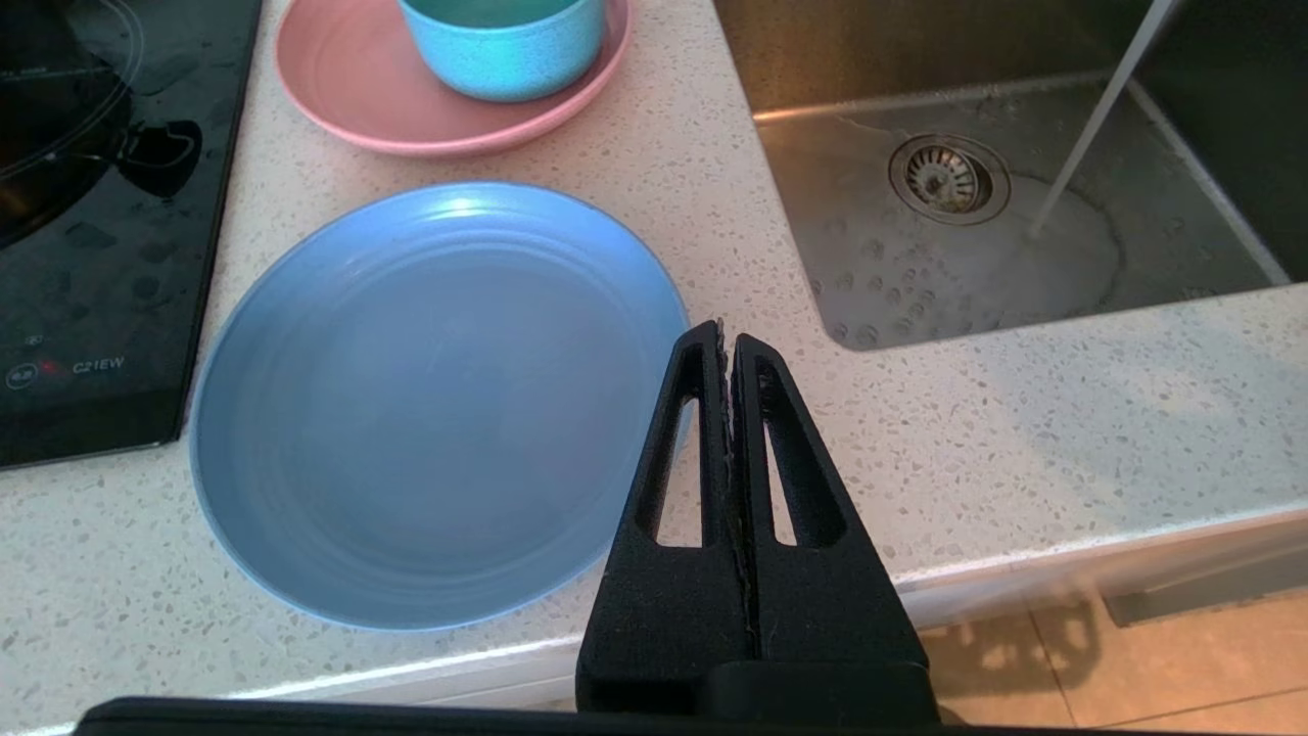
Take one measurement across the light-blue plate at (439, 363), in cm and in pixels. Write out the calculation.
True size ≈ 20.4 cm
Edges: (346, 625), (504, 183)
Size in pixels = sqrt((504 - 346)^2 + (625 - 183)^2) = 469 px
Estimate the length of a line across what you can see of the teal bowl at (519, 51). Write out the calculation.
True size ≈ 9.6 cm
Edges: (419, 51), (598, 51)
Size in pixels = 598 - 419 = 179 px
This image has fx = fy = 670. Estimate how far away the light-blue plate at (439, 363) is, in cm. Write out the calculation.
Distance = focal length * true size / size in pixels = 670 * 20.4 / 469 = 29.1 cm
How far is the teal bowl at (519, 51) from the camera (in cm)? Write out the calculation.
Distance = focal length * true size / size in pixels = 670 * 9.6 / 179 = 35.9 cm
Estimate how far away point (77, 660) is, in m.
0.251
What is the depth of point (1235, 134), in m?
0.624
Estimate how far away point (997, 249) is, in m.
0.622
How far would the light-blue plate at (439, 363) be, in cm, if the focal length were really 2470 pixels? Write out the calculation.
Distance = focal length * true size / size in pixels = 2470 * 20.4 / 469 = 107.4 cm
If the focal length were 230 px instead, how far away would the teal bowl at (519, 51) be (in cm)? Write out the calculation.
Distance = focal length * true size / size in pixels = 230 * 9.6 / 179 = 12.3 cm
